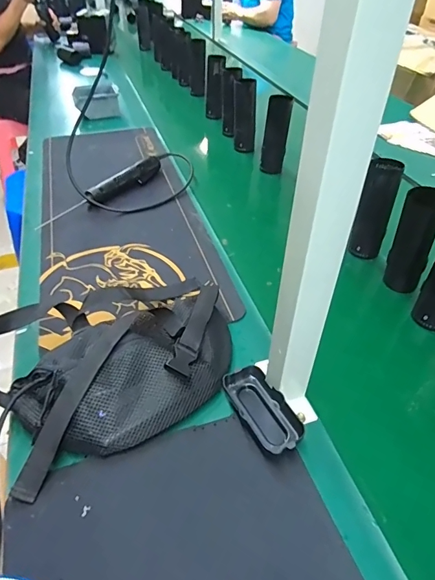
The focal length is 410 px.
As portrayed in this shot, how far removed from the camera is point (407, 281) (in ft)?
2.134

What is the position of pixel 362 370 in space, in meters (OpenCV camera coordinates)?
(0.258, 0.143, 0.722)

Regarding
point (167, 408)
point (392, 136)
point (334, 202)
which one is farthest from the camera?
point (392, 136)

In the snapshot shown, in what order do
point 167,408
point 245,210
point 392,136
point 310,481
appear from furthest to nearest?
point 392,136 → point 245,210 → point 167,408 → point 310,481

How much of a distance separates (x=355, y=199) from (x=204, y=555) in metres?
0.367

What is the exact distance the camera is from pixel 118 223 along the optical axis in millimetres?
801

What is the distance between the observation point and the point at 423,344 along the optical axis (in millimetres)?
644

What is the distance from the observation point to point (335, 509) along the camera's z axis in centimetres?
40.4

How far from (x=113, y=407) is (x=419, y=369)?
47.2cm

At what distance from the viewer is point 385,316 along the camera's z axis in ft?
2.305

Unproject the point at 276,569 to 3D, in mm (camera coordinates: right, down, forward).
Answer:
(56, 267, 389)

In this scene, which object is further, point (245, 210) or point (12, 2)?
point (12, 2)

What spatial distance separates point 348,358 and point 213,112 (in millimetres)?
867

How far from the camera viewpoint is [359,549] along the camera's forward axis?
374 millimetres

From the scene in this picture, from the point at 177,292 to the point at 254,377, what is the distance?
205 millimetres

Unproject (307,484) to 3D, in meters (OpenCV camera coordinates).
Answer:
(0.094, 0.202, 0.423)

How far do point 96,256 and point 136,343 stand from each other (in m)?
0.271

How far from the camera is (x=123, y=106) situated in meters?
1.264

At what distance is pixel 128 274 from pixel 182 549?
0.405 m

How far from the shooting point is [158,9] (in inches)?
75.87

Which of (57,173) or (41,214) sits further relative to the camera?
(57,173)

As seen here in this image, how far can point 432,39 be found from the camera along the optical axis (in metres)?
1.547

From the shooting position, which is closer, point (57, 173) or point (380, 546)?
point (380, 546)
